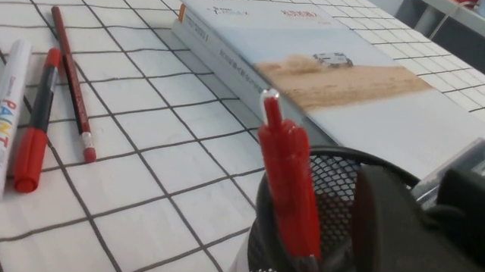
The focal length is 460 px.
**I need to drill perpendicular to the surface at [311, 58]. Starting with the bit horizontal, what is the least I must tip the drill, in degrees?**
Approx. 89°.

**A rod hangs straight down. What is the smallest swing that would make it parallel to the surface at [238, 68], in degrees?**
Approx. 1°.

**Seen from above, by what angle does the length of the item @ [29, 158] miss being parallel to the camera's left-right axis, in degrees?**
Approx. 78°.

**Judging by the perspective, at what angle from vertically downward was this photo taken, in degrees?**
Approx. 56°.

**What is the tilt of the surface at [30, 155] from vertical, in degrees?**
Approx. 85°.

